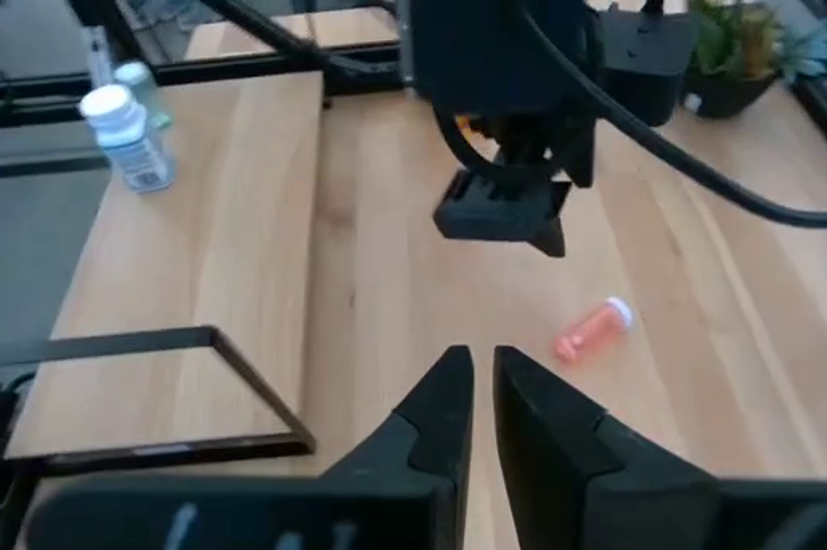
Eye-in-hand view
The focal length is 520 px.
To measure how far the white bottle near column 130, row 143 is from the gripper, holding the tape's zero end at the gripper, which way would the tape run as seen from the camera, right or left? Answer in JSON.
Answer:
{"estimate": "left"}
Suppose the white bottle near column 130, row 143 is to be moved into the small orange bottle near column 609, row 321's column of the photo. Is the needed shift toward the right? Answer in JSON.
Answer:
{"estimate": "yes"}
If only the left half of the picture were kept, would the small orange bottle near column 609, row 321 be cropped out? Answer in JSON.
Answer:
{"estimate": "yes"}
